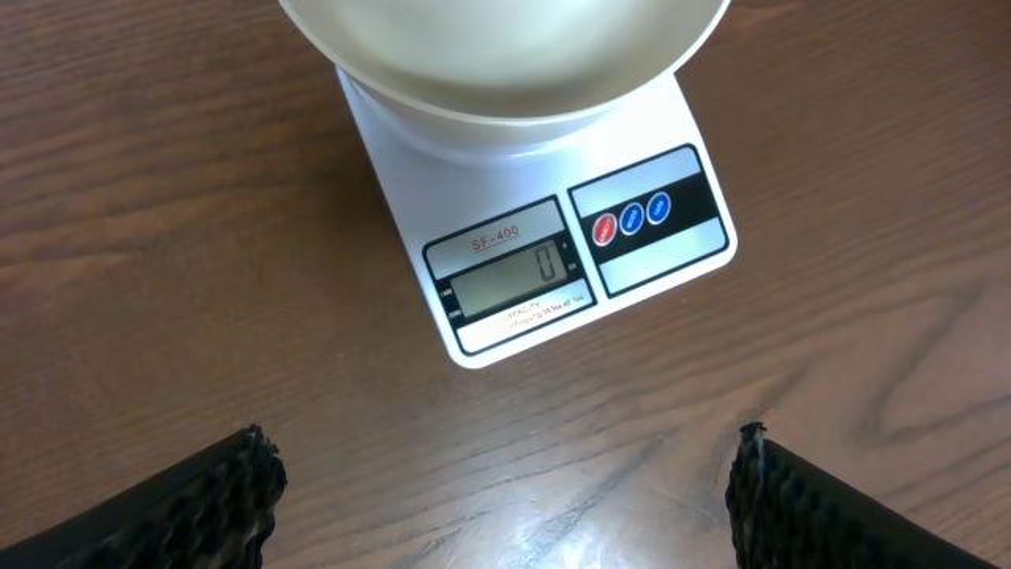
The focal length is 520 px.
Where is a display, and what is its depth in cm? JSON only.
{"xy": [528, 271], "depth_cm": 23.8}
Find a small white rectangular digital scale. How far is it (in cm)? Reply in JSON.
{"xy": [553, 234], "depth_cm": 24.0}
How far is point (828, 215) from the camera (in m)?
0.27
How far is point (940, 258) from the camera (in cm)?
27.4
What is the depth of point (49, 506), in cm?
22.9
